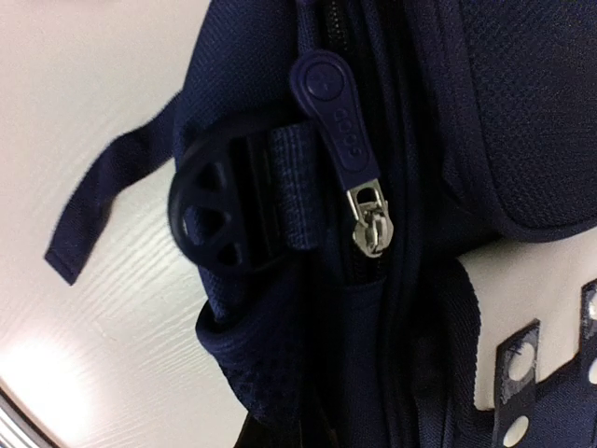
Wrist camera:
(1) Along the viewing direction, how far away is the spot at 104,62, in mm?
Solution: 130 millimeters.
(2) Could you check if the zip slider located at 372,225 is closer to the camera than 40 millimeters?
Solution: No.
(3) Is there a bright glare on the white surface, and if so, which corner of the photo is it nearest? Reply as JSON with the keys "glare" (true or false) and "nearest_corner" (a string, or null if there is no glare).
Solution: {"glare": true, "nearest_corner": "bottom left"}
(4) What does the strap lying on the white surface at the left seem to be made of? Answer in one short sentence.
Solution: It seems to be made of woven fabric webbing.
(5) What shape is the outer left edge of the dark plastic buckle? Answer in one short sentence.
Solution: The buckle's outer left edge is rounded, like part of a circle.
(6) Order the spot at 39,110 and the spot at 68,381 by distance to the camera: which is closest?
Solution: The spot at 39,110.
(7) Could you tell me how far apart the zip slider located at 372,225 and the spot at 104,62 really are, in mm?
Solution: 150 millimeters.
